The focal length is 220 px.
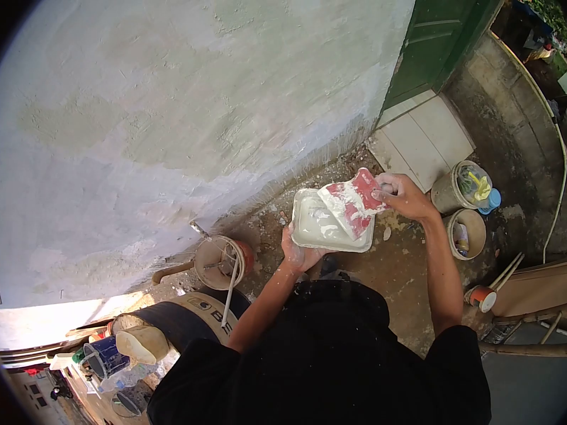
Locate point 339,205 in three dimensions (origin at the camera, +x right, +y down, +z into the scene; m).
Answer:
(0.107, -0.014, 0.409)

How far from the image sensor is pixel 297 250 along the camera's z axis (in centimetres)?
45.1

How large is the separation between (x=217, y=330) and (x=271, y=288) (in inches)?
27.40

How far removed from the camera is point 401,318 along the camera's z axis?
4.151 ft

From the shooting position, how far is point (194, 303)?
104.2 cm

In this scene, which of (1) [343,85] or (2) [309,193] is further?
(1) [343,85]

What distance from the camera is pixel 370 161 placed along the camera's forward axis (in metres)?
1.47

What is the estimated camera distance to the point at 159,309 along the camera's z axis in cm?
76.1

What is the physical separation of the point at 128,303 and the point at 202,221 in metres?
1.35

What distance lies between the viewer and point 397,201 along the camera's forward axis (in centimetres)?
34.5

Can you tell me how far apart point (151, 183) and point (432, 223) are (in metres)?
0.77

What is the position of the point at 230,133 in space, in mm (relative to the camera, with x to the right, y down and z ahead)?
(-172, -255, 655)

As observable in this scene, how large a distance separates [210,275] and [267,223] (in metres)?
0.55

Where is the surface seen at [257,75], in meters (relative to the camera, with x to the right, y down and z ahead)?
(-0.074, -0.359, 0.489)

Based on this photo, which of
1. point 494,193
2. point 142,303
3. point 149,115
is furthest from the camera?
point 142,303

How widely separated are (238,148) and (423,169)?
1364mm

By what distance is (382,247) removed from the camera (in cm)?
139.6

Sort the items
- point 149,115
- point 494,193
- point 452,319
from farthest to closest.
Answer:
point 494,193 → point 149,115 → point 452,319

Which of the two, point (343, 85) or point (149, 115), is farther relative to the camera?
point (343, 85)

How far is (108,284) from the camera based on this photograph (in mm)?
971

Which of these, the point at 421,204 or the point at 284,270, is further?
the point at 284,270

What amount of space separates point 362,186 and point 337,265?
3.623 ft

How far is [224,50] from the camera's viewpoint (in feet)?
1.20
